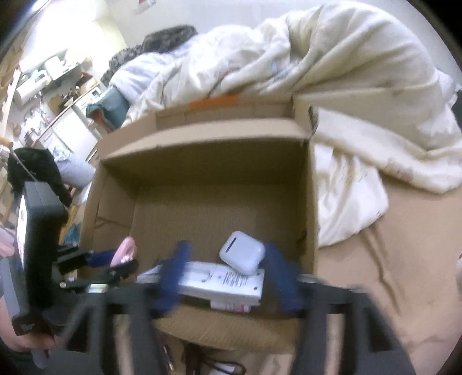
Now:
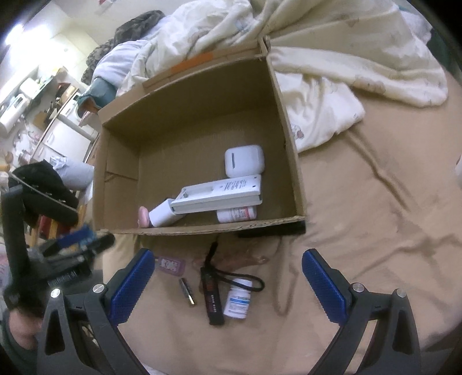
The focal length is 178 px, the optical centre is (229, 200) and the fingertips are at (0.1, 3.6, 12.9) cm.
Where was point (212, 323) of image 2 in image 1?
out of view
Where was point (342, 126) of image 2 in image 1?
[363, 225]
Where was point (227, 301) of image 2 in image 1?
out of view
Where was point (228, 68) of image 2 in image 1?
[262, 143]
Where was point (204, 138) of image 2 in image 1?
[210, 205]
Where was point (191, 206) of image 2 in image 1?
[184, 290]
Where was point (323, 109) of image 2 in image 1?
[348, 202]
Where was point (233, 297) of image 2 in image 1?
out of view
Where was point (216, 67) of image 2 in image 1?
[247, 137]
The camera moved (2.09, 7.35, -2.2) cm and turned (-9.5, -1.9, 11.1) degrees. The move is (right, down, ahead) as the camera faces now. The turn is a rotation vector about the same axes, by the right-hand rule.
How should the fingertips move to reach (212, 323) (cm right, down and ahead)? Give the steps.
Match in image 1: out of view, so can't triangulate
Estimated depth ≈ 18.6 cm
Right of the camera ≈ -2.2 cm
Down from the camera ≈ 15.7 cm
Offset = (right, down, depth) - fingertips = (-2.2, 15.7, 18.6) - (0.1, 3.6, 12.9) = (-2.3, 12.1, 5.7) cm
Is that point where the fingertips would close? no
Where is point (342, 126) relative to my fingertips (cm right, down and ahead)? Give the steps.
Match in image 1: (363, 225)
Lens distortion: too large to triangulate
Estimated depth ≈ 19.9 cm
Right of the camera ≈ 15.9 cm
Down from the camera ≈ -10.5 cm
Offset = (right, down, depth) - fingertips = (15.9, -10.5, 19.9) - (0.1, 3.6, 12.9) = (15.8, -14.1, 7.0) cm
Is that point where the fingertips would close? no
